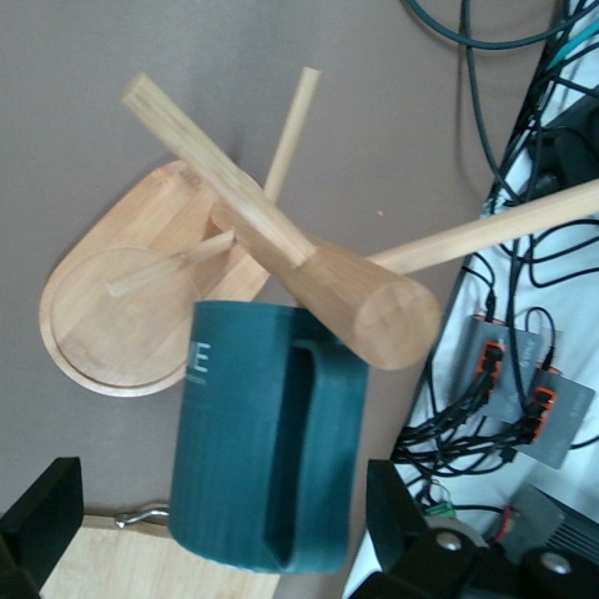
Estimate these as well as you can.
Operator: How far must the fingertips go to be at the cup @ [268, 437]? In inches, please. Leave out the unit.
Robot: 0.9
